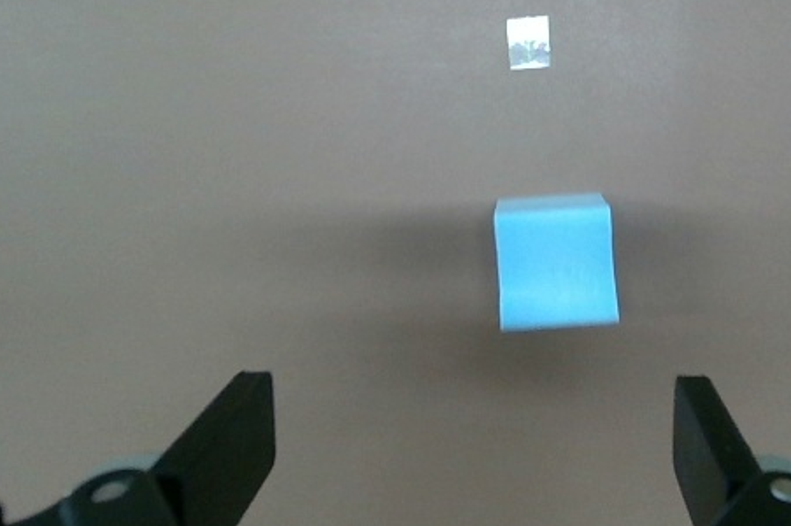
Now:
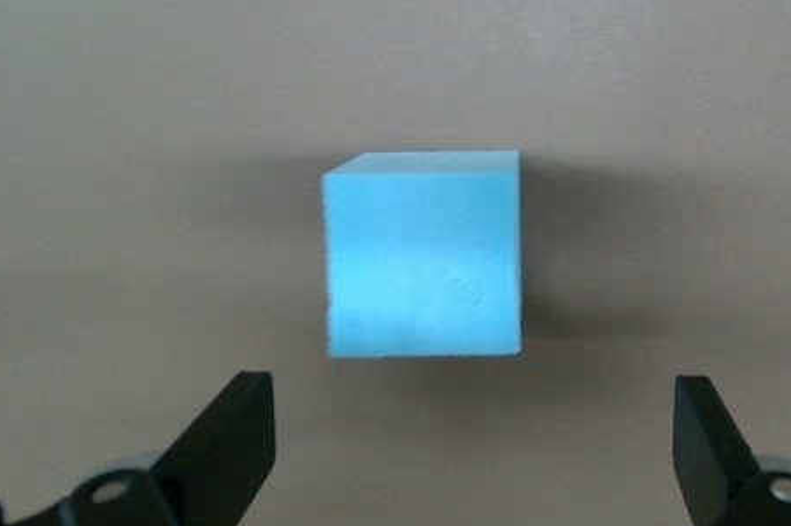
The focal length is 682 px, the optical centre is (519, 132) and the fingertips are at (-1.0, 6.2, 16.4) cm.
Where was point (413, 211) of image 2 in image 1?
[545, 234]
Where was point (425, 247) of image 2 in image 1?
[554, 256]
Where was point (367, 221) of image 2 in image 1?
[520, 242]
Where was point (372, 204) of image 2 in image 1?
[523, 230]
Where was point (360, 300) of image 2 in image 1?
[518, 291]
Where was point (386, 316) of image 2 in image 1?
[535, 300]
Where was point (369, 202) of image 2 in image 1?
[520, 229]
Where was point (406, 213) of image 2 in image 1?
[541, 235]
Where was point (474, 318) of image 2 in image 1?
[590, 300]
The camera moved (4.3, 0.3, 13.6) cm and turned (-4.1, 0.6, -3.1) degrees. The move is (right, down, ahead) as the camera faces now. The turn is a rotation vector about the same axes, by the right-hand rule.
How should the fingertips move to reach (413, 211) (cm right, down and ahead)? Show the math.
In image 1: (545, 234)
Lens distortion: small
With the camera's turn undone = (545, 234) rotated by (4.1, -0.6, 3.1) degrees = (533, 186)
Disparity in x = 533 - 413 = 120 px
Pixels from centre = 533 - 519 = 14 px
Depth = (focal length · move right - pixels from centre · move ahead) / disparity = (682 · 4.3 - 14 · 13.6) / 120 = (2932.6 - 190.4) / 120 = 2742.2 / 120 = 22.9 cm
Right of the camera = (x - centre x) · depth / focal length = (413 - 519) · 22.9 / 682 = -3.6 cm
Down from the camera = (y - centre y) · depth / focal length = (211 - 132) · 22.9 / 682 = 2.7 cm
From the fingertips = (right, down, depth) - fingertips = (-3.6, 2.7, 22.9) - (-1.0, 6.2, 16.4) = (-2.6, -3.5, 6.5) cm
Between the fingers? no
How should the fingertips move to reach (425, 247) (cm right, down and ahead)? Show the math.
In image 1: (554, 256)
Lens distortion: small
With the camera's turn undone = (554, 256) rotated by (4.1, -0.6, 3.1) degrees = (541, 208)
Disparity in x = 541 - 425 = 116 px
Pixels from centre = 541 - 519 = 22 px
Depth = (focal length · move right - pixels from centre · move ahead) / disparity = (682 · 4.3 - 22 · 13.6) / 116 = (2932.6 - 299.2) / 116 = 2633.4 / 116 = 22.7 cm
Right of the camera = (x - centre x) · depth / focal length = (425 - 519) · 22.7 / 682 = -3.1 cm
Down from the camera = (y - centre y) · depth / focal length = (247 - 132) · 22.7 / 682 = 3.8 cm
From the fingertips = (right, down, depth) - fingertips = (-3.1, 3.8, 22.7) - (-1.0, 6.2, 16.4) = (-2.1, -2.4, 6.3) cm
Between the fingers? no
